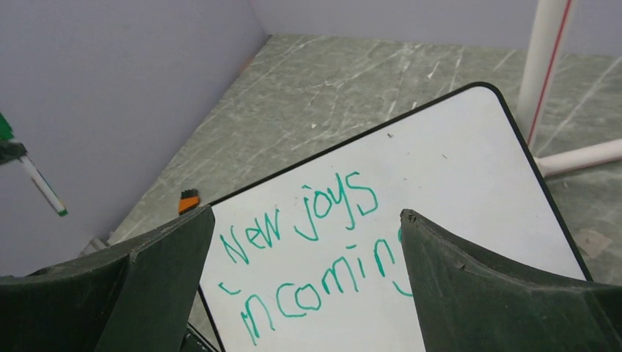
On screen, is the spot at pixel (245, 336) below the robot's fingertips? yes
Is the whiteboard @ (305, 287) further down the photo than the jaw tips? yes
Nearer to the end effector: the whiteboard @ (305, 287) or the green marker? whiteboard
